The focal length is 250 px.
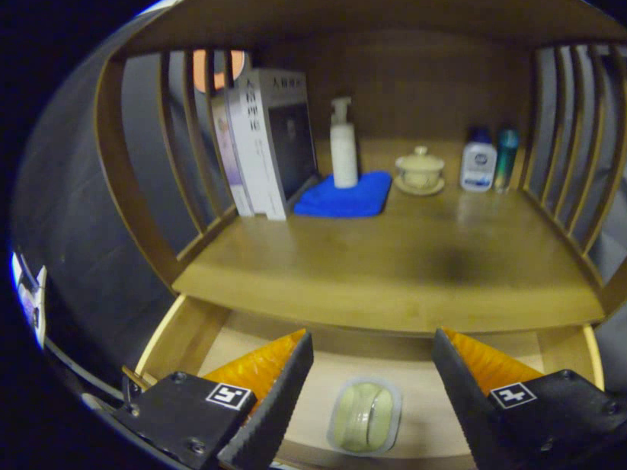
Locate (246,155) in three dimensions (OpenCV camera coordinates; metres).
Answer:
(-0.105, -0.131, 0.338)

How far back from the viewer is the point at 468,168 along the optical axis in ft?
1.147

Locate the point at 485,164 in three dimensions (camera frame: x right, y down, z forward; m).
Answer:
(0.286, -0.144, 0.328)

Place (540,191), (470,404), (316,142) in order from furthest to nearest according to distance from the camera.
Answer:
(316,142)
(540,191)
(470,404)

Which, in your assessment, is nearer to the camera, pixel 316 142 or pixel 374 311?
pixel 374 311

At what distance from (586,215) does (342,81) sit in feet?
1.492

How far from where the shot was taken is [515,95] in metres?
0.244

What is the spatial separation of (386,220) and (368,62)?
324 mm

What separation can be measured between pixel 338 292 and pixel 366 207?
168mm

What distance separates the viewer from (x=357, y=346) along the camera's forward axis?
0.918ft

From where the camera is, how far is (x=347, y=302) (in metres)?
0.222

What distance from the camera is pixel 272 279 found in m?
0.271

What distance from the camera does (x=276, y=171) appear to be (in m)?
0.348

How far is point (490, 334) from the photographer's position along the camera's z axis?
15.3cm

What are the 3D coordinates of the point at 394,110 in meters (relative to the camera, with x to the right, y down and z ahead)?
(0.127, -0.253, 0.363)

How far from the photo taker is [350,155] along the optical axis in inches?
16.13

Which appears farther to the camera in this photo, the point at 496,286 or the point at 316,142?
the point at 316,142

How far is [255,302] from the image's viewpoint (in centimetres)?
24.6

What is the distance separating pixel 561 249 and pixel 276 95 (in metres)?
0.470

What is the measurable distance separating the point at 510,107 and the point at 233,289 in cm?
53.6

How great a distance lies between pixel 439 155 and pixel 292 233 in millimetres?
308

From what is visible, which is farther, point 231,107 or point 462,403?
point 231,107

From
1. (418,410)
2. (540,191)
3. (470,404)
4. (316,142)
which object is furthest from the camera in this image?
(316,142)
